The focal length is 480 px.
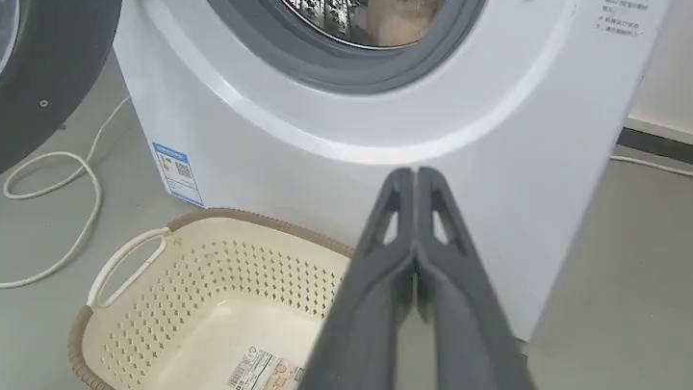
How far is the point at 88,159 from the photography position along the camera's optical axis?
0.943 m

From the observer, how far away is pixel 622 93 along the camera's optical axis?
334 mm

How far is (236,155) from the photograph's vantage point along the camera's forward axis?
64.4 centimetres

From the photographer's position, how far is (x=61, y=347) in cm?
66.5

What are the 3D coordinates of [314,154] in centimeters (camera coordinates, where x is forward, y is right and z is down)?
(56.4, -3.8, -4.9)

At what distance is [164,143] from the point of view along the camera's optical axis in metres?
0.721

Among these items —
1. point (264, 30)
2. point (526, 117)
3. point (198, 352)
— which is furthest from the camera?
point (198, 352)

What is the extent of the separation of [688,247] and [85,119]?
1.188 meters

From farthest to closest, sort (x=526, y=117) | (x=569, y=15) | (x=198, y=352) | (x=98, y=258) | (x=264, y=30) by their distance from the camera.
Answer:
(x=98, y=258)
(x=198, y=352)
(x=264, y=30)
(x=526, y=117)
(x=569, y=15)

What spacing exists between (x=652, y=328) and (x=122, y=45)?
81.1cm

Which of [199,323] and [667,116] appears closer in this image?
[199,323]

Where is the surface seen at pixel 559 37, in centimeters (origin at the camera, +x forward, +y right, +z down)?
(34.1, 16.5, -12.3)

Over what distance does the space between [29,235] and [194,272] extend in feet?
1.161

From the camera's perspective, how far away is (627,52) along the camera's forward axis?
31.4cm

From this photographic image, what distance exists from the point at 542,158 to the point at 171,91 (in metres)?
0.470

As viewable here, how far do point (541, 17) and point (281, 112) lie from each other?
0.325m

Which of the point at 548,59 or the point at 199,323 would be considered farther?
the point at 199,323

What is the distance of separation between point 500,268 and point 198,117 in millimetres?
425

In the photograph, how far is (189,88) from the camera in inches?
23.90

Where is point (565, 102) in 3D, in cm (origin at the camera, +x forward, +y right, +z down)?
(36.4, 17.9, -7.5)

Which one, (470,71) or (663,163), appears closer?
(470,71)

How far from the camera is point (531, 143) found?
15.91 inches

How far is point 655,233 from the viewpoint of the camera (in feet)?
2.448
